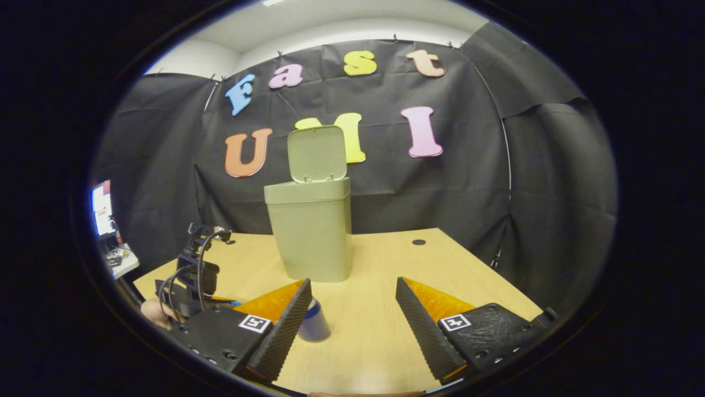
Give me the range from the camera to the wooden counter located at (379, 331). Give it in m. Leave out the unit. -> 0.245
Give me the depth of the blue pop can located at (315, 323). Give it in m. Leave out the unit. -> 0.197
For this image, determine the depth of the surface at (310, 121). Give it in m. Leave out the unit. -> 0.806
